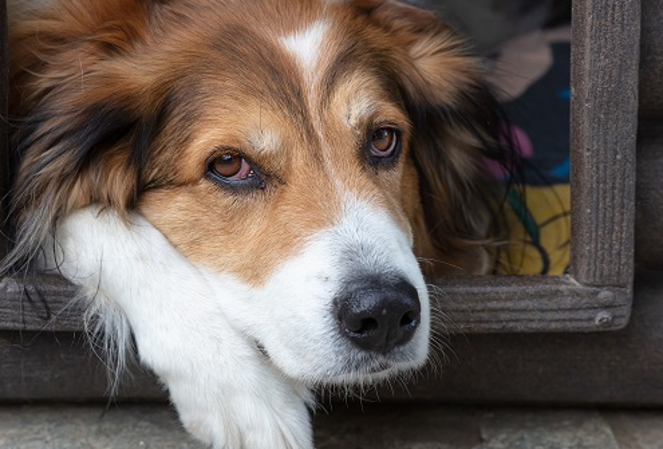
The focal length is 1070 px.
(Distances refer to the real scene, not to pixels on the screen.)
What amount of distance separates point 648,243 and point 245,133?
37.6 inches

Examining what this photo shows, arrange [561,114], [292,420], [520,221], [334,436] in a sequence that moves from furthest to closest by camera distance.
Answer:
1. [561,114]
2. [520,221]
3. [334,436]
4. [292,420]

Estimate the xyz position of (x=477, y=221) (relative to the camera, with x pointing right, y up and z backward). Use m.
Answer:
(0.38, 0.01, -2.75)

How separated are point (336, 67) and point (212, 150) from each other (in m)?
0.31

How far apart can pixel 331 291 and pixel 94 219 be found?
57 centimetres

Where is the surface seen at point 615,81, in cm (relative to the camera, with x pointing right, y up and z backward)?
(58, 29, -218)

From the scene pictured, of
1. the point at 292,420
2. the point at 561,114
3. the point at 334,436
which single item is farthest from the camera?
the point at 561,114

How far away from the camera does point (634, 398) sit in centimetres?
248

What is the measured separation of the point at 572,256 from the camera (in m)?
2.30

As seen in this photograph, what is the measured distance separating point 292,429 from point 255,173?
507 millimetres

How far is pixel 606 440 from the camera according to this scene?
94.6 inches

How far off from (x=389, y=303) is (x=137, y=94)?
741 mm

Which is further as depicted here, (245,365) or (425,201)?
(425,201)

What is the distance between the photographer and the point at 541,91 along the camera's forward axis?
3.71 meters

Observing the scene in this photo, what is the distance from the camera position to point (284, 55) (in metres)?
2.21

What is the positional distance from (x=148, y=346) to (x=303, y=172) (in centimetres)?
45

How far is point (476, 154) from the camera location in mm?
2684

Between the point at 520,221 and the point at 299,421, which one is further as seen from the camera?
the point at 520,221

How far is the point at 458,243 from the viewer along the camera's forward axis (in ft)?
8.81

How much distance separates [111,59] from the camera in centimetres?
230

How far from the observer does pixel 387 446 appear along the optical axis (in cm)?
236

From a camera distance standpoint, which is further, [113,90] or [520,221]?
[520,221]

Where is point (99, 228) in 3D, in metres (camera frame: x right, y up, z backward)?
(-0.47, -0.01, -2.19)
